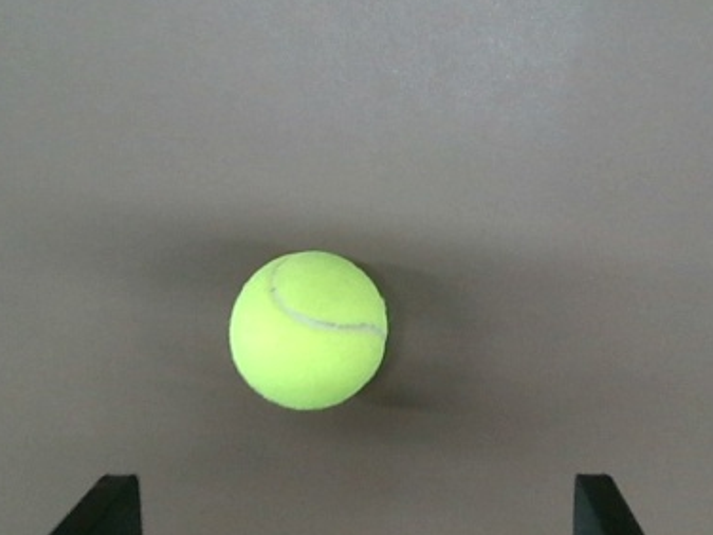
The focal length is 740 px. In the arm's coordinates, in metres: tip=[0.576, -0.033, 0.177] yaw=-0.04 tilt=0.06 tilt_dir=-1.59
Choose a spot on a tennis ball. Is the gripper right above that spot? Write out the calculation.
Tennis ball: pixel (310, 315)
Spot straight below the gripper: (380, 309)
Gap right in the picture ≈ -0.027 m
Gap up in the picture ≈ 0.003 m
Picture right, in the arm's axes = (cos(yaw), sin(yaw)) = (cos(-0.04), sin(-0.04)) = (0.999, -0.040)
Picture up, in the arm's axes = (-sin(yaw), cos(yaw)) = (0.040, 0.999)
Move = gap right · picture right + gap up · picture up = -0.027 · (0.999, -0.040) + 0.003 · (0.040, 0.999) = (-0.027, 0.004) m
Target = tip + move = (0.576, -0.033) + (-0.027, 0.004) = (0.549, -0.029) m
Length of the move = √((-0.027)² + 0.004²) = 0.027 m
Lined up (within 0.02 m)? 0.027 ≥ 0.02, so no
